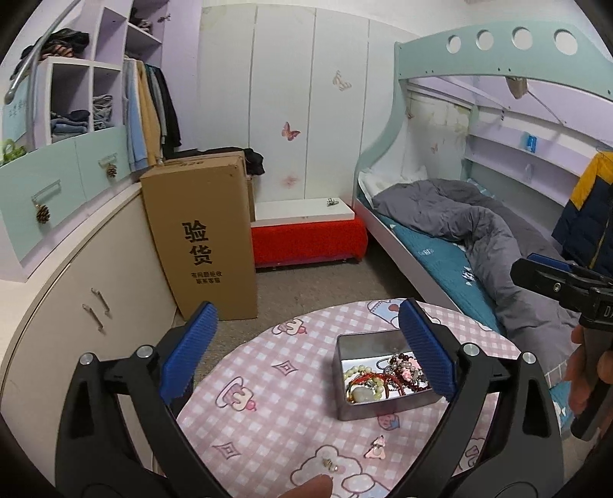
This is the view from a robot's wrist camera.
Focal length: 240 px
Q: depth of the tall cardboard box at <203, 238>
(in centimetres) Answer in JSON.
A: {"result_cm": 94.3}
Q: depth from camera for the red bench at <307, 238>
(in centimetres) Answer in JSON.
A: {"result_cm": 145.8}
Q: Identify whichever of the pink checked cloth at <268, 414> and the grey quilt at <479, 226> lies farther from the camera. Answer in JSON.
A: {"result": "grey quilt"}
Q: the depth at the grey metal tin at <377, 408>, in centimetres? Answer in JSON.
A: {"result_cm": 19.7}
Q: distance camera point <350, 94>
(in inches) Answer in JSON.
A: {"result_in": 55.0}
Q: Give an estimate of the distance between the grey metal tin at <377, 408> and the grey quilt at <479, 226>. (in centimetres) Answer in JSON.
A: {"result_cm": 110.4}
